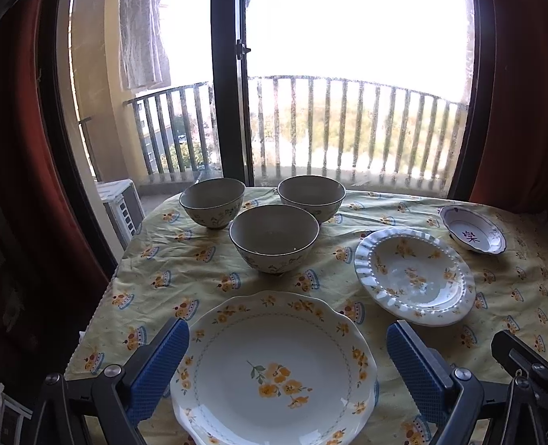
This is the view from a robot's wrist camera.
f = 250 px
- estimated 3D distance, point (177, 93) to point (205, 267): 214 cm.
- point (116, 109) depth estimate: 184 cm.
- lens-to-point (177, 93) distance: 193 cm.
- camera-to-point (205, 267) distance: 38 cm.
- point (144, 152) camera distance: 230 cm.
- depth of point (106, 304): 31 cm.
